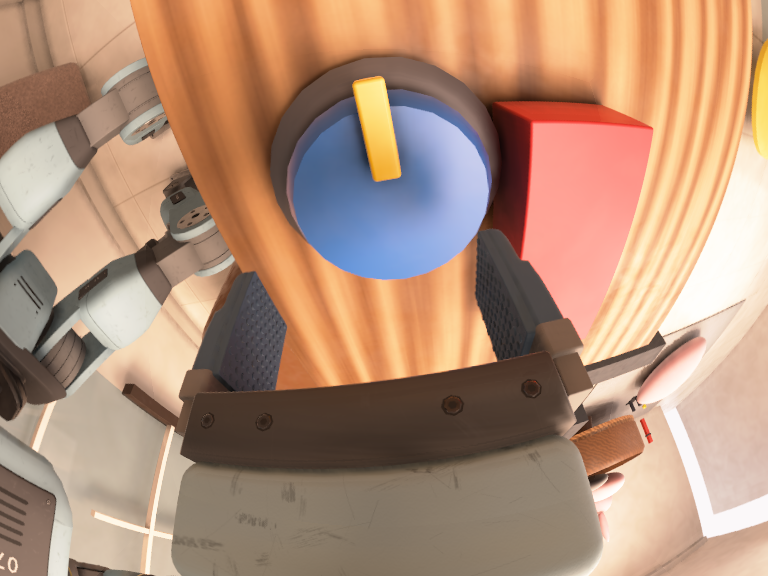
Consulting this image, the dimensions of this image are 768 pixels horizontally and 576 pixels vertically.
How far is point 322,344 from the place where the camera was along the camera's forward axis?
1.125ft

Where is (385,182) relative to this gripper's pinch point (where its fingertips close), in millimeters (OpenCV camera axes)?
(7, -54, 22)

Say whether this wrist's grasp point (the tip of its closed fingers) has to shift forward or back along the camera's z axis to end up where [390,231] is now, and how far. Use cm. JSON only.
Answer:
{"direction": "forward", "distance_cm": 4.3}

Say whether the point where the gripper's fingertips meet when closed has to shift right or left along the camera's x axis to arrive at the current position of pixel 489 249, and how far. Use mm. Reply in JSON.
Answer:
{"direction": "right", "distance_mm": 44}

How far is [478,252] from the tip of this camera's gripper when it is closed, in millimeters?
48

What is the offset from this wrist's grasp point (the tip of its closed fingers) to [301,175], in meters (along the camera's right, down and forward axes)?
(-0.037, -0.057, 0.016)

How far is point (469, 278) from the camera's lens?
0.284 meters

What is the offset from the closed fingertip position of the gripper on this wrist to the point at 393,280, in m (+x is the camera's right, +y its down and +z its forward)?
(0.015, -0.005, 0.150)

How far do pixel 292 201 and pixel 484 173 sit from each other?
10.6 centimetres

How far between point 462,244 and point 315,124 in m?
0.111

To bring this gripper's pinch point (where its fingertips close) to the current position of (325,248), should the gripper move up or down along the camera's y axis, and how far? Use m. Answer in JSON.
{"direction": "up", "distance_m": 0.022}

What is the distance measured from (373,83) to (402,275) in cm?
12.0

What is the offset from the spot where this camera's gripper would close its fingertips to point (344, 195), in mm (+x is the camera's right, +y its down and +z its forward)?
(-15, -48, 26)

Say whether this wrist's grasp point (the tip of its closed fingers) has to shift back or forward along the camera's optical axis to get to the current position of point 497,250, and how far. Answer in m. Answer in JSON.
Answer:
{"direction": "back", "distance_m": 0.028}

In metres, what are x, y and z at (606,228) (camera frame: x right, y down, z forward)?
(0.161, -0.043, 0.176)

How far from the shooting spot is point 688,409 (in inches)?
156.07

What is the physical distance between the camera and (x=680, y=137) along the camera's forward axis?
0.169 meters

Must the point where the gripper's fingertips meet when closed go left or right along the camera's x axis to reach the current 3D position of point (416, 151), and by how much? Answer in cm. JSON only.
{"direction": "right", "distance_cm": 2.2}

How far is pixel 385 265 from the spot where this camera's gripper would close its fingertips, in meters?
0.062

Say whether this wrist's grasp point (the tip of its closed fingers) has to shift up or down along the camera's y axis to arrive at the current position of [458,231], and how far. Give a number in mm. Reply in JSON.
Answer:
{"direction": "up", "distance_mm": 32}
